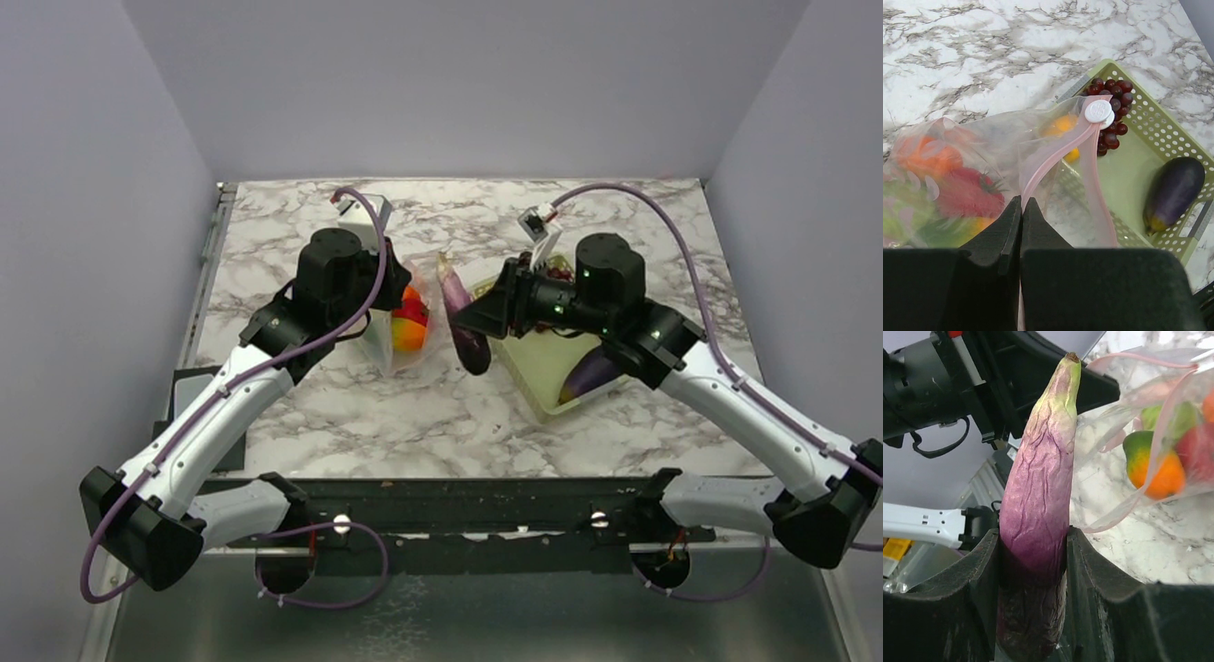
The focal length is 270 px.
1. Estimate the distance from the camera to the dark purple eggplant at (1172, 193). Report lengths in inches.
about 18.0 inches
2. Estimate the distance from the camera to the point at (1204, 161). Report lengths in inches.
about 19.0 inches
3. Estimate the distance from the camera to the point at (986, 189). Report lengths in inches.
about 12.4 inches
